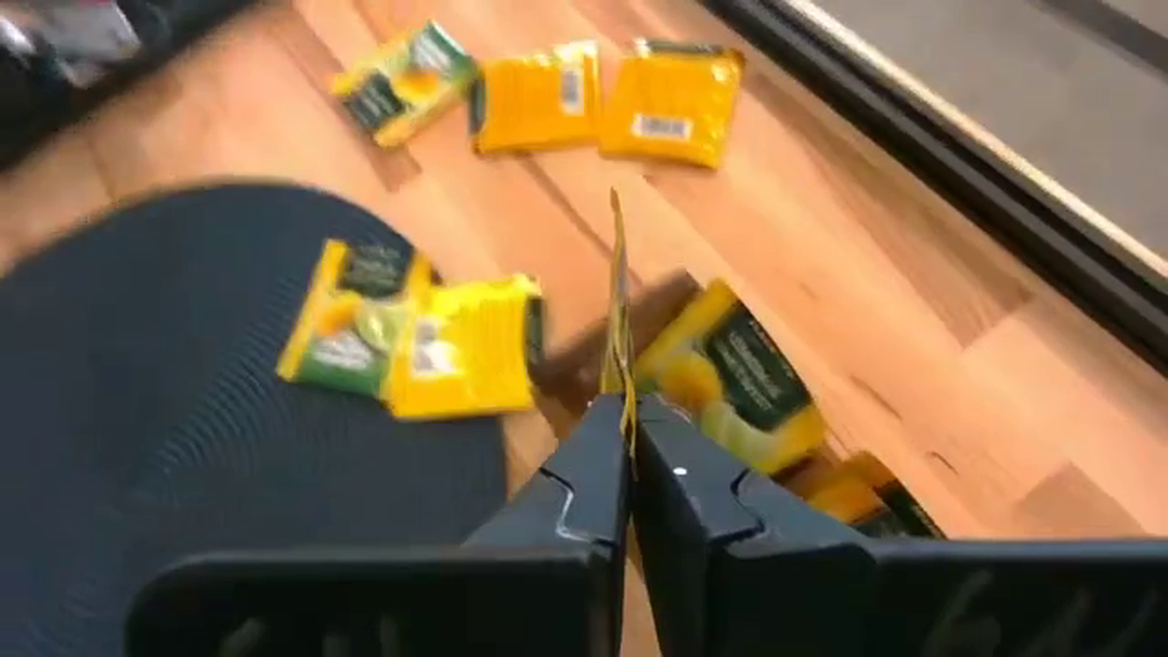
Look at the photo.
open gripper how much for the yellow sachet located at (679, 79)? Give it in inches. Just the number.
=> 2.5
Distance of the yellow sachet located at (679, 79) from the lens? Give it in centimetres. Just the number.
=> 31.7
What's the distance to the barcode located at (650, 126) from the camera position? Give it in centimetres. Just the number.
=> 30.9
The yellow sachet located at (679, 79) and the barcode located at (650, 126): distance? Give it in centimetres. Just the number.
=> 3.4
